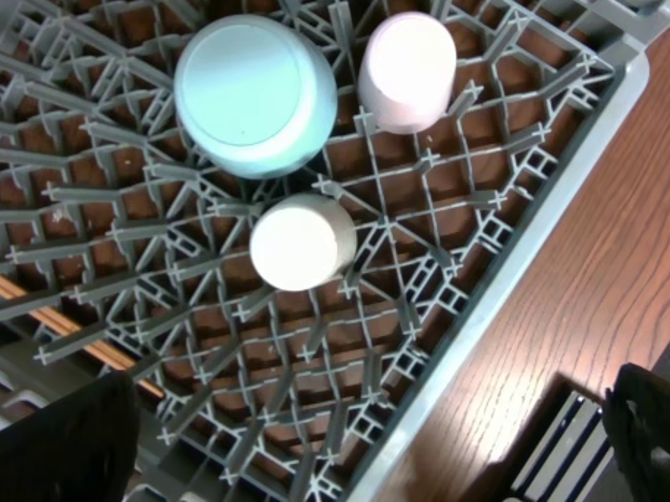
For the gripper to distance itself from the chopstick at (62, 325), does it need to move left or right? Right
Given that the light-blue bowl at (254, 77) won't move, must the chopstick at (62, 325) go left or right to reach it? Right
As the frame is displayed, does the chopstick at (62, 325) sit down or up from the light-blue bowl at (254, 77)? Down
